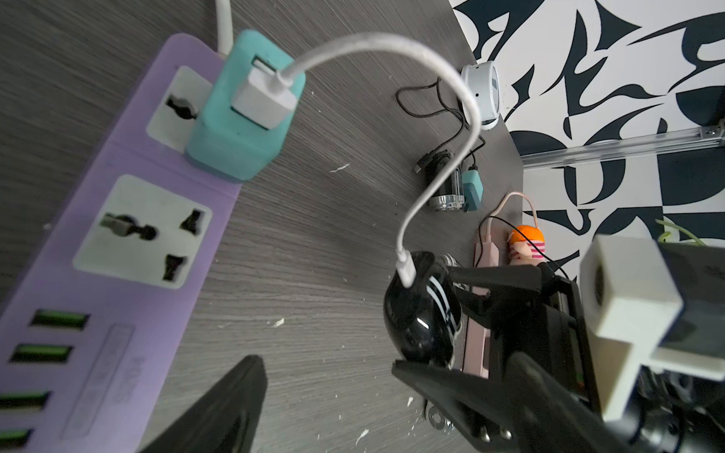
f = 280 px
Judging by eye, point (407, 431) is 30 cm from the camera.
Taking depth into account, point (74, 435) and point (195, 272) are 6 cm apart.
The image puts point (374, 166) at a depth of 27 cm.
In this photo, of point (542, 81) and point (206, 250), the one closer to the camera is point (206, 250).
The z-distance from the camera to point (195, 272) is 12 cm.
